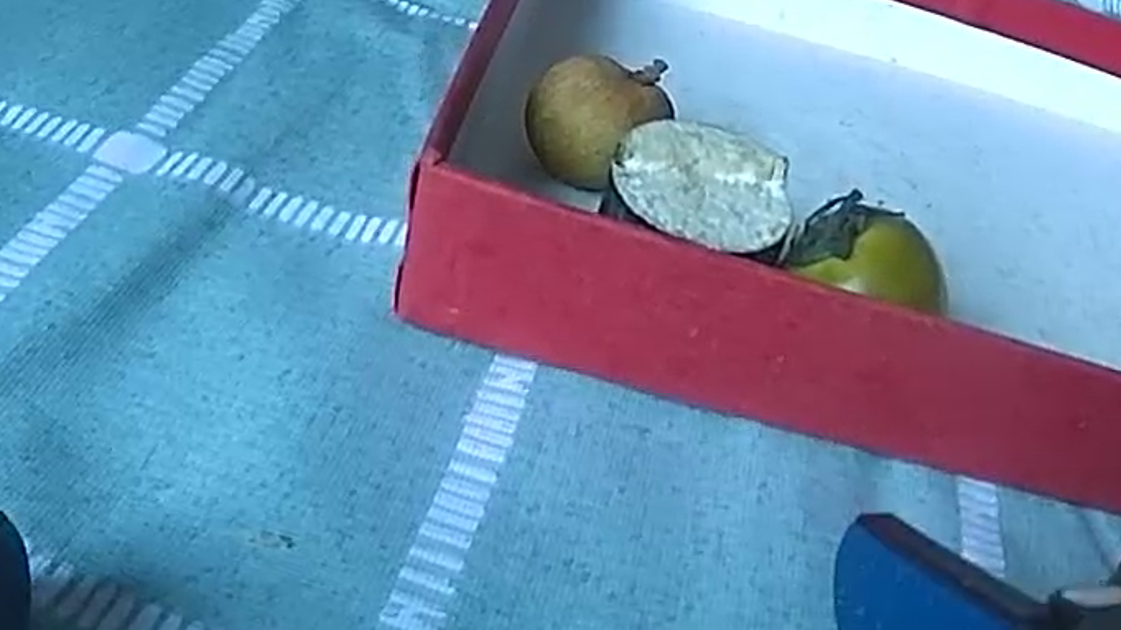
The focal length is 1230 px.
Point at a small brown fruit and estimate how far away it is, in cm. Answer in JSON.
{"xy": [583, 106], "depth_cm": 25.3}
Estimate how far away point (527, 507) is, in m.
0.190
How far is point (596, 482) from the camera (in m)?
0.196
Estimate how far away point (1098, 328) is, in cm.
25.7
